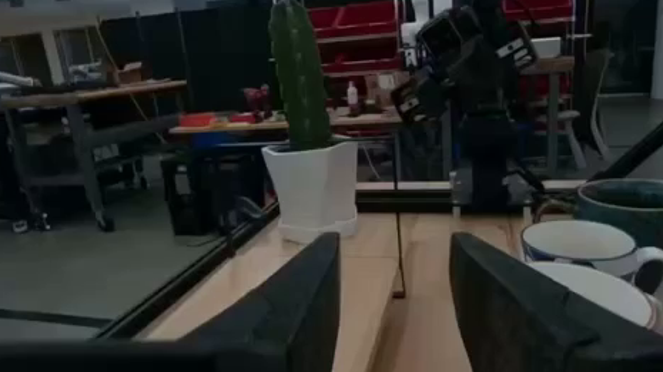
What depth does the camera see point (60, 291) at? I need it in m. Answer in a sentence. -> From the viewpoint of this photo, point (60, 291) is 2.542 m away.
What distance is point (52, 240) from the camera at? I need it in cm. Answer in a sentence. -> Seen from the camera, point (52, 240) lies at a depth of 334.9 cm.
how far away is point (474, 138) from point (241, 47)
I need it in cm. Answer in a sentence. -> From point (241, 47) to point (474, 138) it is 323.9 cm.
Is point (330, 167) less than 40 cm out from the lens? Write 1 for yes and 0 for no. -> 0
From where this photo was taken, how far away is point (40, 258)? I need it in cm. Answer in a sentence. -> Along the camera's viewing axis, point (40, 258) is 304.3 cm out.
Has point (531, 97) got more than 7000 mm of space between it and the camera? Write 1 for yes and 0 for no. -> 0
